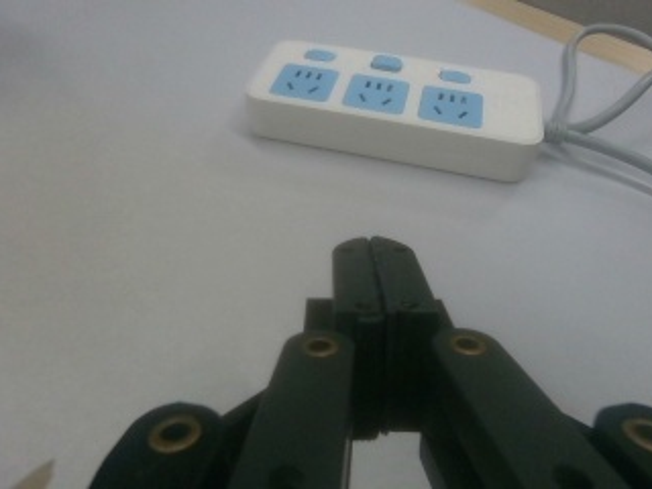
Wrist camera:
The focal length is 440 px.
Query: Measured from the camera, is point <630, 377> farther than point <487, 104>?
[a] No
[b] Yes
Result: a
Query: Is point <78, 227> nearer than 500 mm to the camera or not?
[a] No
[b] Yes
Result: b
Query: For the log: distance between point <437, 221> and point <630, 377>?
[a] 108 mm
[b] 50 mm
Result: a
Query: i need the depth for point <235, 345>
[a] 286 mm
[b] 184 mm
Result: b
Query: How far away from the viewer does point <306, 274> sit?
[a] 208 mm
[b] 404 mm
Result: a
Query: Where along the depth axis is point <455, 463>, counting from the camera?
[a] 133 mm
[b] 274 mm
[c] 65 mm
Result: c
